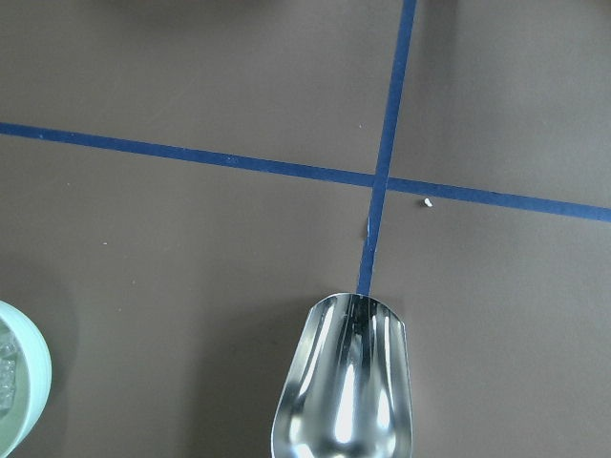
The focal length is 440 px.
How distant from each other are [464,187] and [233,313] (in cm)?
20.5

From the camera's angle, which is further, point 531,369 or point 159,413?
point 159,413

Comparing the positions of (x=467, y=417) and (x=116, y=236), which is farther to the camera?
(x=116, y=236)

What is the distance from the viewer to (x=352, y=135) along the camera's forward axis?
34.7 centimetres

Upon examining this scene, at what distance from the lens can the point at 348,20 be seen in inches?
13.81

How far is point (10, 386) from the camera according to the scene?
0.357 meters

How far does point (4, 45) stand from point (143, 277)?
9.34 inches

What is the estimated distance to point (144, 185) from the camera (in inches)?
14.29

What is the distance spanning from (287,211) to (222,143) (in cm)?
7.7

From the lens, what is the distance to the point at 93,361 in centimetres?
36.2

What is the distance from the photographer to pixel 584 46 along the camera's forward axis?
332 millimetres

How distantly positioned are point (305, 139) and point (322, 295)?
4.87 inches

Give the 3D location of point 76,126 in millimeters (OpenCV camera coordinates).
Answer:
(-193, -85, 370)

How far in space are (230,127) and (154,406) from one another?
0.234 m

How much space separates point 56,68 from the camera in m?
0.374

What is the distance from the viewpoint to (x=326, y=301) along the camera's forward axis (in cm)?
33.5

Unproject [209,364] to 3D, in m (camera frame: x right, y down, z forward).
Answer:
(-0.078, 0.110, 0.352)

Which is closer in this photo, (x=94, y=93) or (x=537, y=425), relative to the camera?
(x=537, y=425)

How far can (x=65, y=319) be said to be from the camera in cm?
36.6

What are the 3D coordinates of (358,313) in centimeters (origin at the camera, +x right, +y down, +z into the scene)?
(3.9, 6.4, 33.0)

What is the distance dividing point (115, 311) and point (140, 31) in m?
0.234
